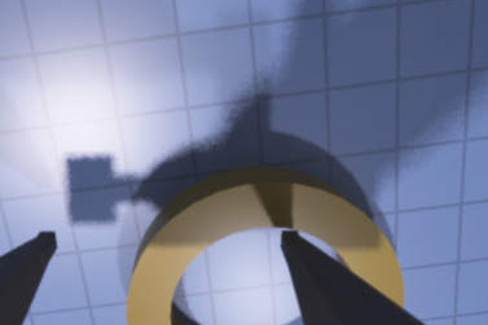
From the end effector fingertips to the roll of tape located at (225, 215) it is 1 inch.
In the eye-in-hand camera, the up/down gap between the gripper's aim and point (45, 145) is 1 inch up.
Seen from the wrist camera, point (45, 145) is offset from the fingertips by 2 inches to the left.
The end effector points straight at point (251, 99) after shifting 1 inch to the right and 2 inches up.
